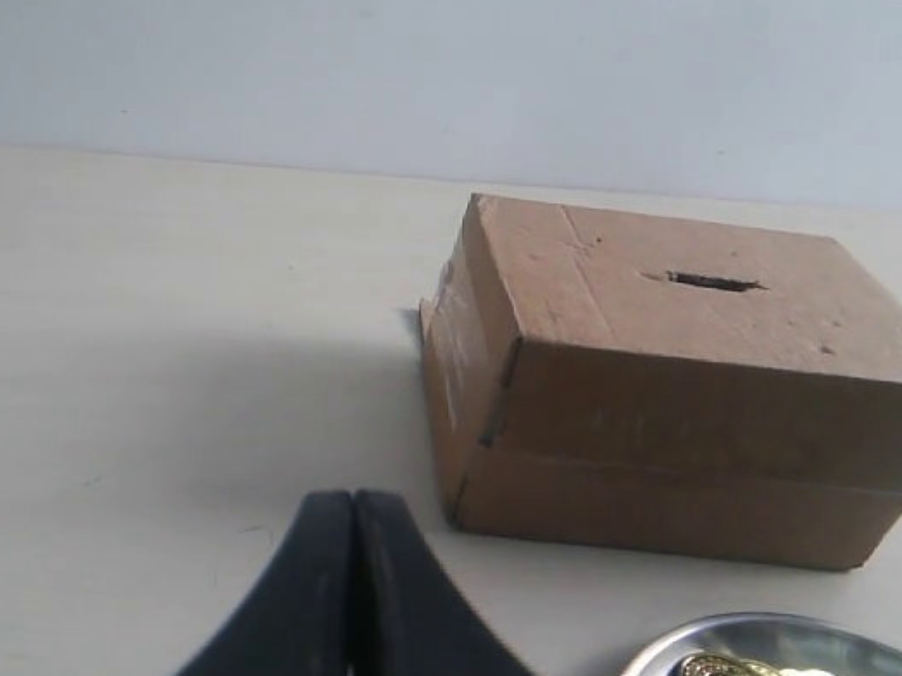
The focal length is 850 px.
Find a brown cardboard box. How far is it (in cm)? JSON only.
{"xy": [659, 383], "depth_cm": 32.7}
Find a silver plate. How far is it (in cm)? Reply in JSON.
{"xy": [778, 640], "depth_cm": 33.7}
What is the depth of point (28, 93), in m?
0.630
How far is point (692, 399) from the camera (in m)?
0.331
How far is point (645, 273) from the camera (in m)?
0.378
